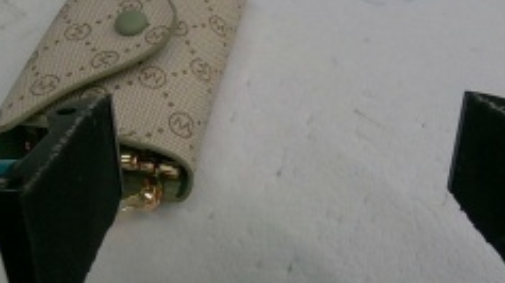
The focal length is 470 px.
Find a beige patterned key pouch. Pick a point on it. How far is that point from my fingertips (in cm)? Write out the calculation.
Where the fingertips would meet: at (285, 173), depth ~ 11.2 cm
Beige patterned key pouch: at (137, 39), depth ~ 14.3 cm
Forward = object depth - fingertip depth = 14.3 - 11.2 = 3.1 cm
Right of the fingertips ~ -4.3 cm
Down from the fingertips ~ -4.0 cm
Straight-line distance = sqrt(forward**2 + right**2 + down**2) = sqrt(3.1**2 + (-4.3)**2 + (-4.0)**2) = 6.6 cm
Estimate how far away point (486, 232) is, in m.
0.10
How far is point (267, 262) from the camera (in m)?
0.14
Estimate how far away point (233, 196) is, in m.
0.15
